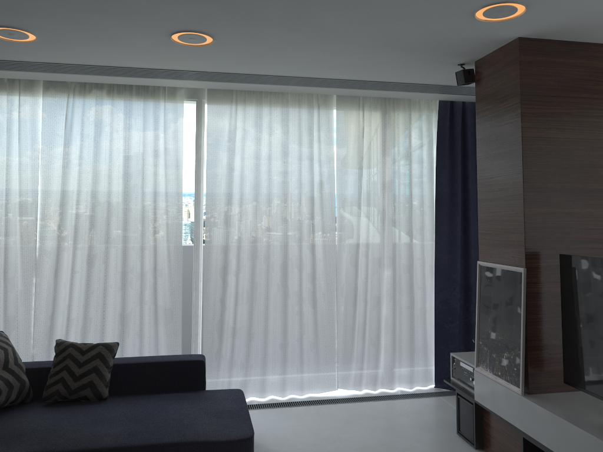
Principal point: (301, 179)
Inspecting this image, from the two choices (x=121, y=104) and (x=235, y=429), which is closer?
(x=235, y=429)

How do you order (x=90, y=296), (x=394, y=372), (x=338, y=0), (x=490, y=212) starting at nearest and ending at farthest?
1. (x=338, y=0)
2. (x=490, y=212)
3. (x=90, y=296)
4. (x=394, y=372)

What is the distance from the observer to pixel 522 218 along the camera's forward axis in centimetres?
300

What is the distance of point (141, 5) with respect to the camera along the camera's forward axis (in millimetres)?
2621

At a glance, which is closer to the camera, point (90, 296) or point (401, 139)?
point (90, 296)

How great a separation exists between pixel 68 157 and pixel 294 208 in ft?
6.11

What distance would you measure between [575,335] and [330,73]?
2307mm

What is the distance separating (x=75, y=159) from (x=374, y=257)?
263cm

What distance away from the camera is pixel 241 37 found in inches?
122

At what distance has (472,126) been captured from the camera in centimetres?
480

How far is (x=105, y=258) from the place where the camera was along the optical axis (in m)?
4.15

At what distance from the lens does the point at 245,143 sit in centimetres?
439

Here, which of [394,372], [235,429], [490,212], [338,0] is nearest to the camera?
[338,0]

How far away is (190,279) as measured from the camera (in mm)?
4374

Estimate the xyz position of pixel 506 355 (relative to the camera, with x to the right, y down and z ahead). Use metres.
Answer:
(1.21, 1.04, 3.06)

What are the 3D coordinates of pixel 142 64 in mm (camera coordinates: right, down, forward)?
(-1111, -804, 3628)

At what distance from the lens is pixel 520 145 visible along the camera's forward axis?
3.02 meters

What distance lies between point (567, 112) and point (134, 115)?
10.5 feet

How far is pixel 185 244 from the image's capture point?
173 inches

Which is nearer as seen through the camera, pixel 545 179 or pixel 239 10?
pixel 239 10

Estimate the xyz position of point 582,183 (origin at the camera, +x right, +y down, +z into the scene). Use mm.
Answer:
(1655, 25, 3068)

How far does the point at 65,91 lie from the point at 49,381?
2.21 meters

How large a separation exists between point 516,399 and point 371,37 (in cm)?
223
